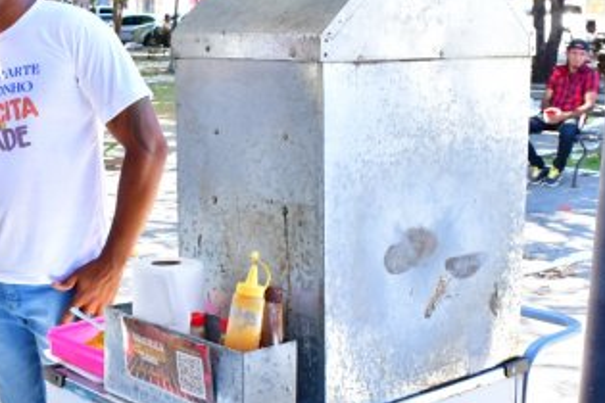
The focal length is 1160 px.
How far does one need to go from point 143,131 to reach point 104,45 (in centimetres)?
25

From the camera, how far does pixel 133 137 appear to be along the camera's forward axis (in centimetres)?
302

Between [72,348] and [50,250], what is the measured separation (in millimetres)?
529

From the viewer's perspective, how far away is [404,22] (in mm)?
2308

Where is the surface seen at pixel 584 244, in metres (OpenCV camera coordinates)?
(2.19, 0.35, 9.43)

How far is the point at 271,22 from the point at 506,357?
99 centimetres

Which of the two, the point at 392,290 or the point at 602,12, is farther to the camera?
the point at 602,12

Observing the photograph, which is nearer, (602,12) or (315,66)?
(315,66)

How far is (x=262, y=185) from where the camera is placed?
7.59 ft

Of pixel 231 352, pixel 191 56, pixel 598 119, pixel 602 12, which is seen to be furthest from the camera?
pixel 602 12

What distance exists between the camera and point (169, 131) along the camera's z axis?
1725cm

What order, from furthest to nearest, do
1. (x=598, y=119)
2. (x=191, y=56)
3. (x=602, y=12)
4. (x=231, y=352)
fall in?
1. (x=602, y=12)
2. (x=598, y=119)
3. (x=191, y=56)
4. (x=231, y=352)

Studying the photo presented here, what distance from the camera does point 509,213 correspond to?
2.66 metres

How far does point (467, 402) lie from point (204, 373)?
726 millimetres

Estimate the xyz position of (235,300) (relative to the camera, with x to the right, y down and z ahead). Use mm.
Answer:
(-128, 188, 2200)

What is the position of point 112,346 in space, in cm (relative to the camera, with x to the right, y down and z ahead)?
(-39, 30, 237)

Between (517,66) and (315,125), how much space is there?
0.63 metres

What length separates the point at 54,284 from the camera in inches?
120

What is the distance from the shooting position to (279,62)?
2232 millimetres

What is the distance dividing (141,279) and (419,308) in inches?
22.9

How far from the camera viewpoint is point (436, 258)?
2.49m

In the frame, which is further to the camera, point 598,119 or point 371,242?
point 598,119

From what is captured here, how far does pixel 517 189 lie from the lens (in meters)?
2.68
